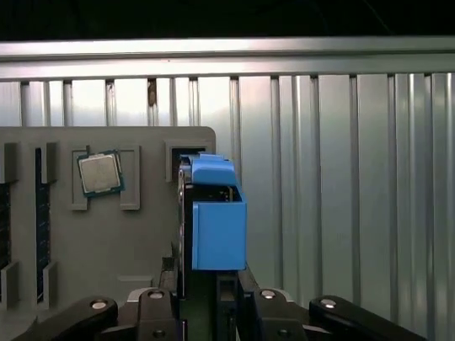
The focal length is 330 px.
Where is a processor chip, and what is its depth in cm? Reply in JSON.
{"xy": [100, 173], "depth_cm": 29.9}
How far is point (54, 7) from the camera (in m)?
1.086
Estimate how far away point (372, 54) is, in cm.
33.0
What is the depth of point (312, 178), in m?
0.330
